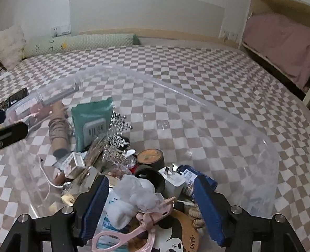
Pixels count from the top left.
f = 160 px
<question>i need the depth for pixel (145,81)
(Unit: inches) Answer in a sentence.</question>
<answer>Pixel (145,81) is at a depth of 11.4 in.</answer>
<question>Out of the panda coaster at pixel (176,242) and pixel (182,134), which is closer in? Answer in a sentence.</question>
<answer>The panda coaster at pixel (176,242) and pixel (182,134) differ in depth, and the closer of them is the panda coaster at pixel (176,242).</answer>
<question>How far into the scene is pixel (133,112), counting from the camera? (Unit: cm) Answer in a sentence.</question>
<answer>The range from the camera to pixel (133,112) is 51.7 cm.</answer>
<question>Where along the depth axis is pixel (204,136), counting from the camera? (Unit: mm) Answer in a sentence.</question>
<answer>The estimated depth of pixel (204,136) from the camera is 455 mm.</answer>
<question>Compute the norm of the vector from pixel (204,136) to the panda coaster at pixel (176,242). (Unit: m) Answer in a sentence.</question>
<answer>The distance from pixel (204,136) to the panda coaster at pixel (176,242) is 0.328 m.</answer>
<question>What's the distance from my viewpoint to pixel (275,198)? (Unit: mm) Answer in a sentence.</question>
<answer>The range from the camera to pixel (275,198) is 300 mm.</answer>
